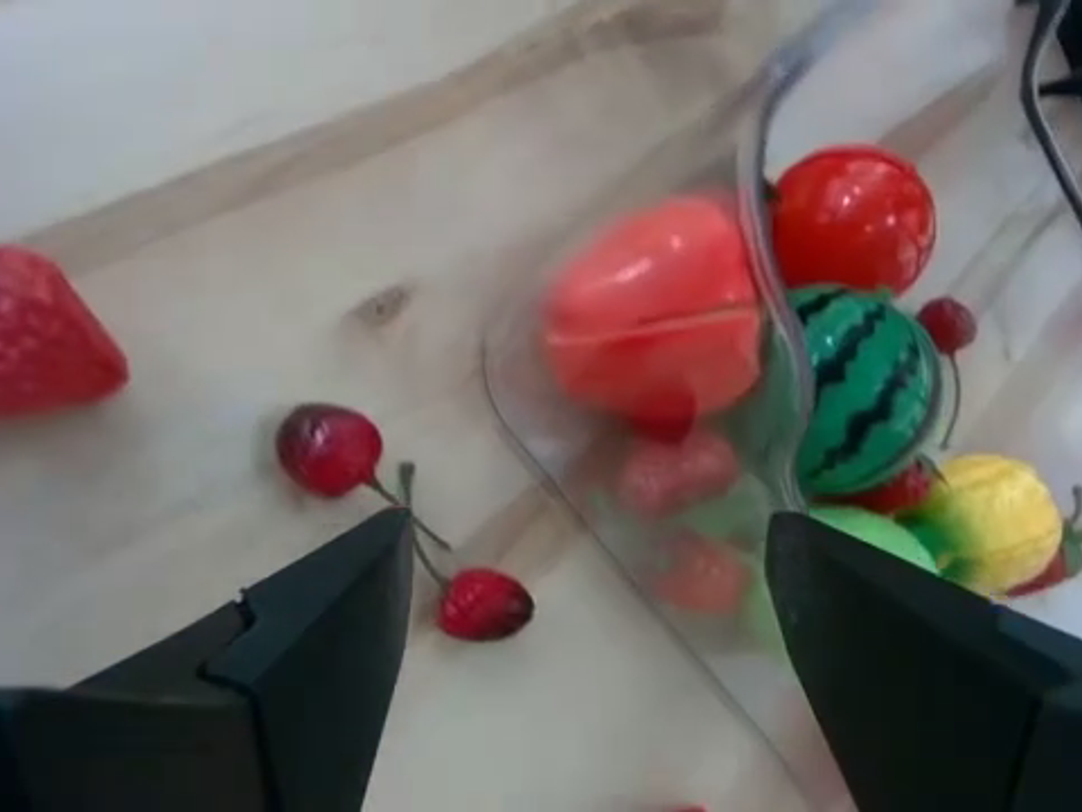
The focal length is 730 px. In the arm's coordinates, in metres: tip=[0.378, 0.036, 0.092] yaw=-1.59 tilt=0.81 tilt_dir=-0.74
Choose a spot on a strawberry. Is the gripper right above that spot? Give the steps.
Strawberry: at (1, 334)
Going straight down, the gripper lands at: (375, 555)
Error right in the image ≈ -0.079 m
Error up in the image ≈ 0.033 m
Image right, in the arm's axes = (cos(yaw), sin(yaw)) = (cos(-1.59), sin(-1.59)) = (-0.019, -1.000)
Image up, in the arm's axes = (-sin(yaw), cos(yaw)) = (1.000, -0.019)
Move = error right × image right + error up × image up = -0.079 × (-0.019, -1.000) + 0.033 × (1.000, -0.019) = (0.035, 0.078) m
Target = tip + move = (0.378, 0.036) + (0.035, 0.078) = (0.413, 0.114) m
Distance to move = √(0.035² + 0.078²) = 0.085 m
Lined up (within 0.02 m)? 0.085 ≥ 0.02, so no
